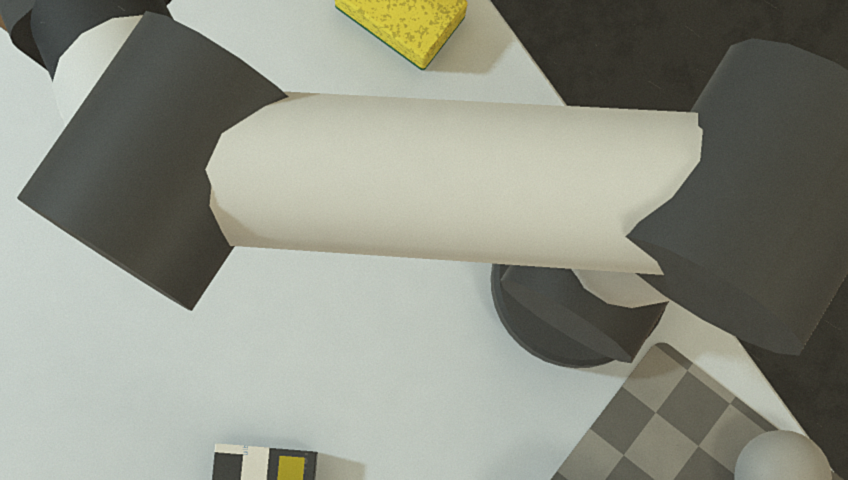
how far pixel 254,468 from pixel 783,467
In cm, please.
=> 37.4 centimeters.
how far pixel 477,425 from pixel 472,386
In cm, please.
=> 2.9 centimeters.
how far pixel 783,479 from pixel 541,358
In cm, please.
=> 19.3 centimeters.
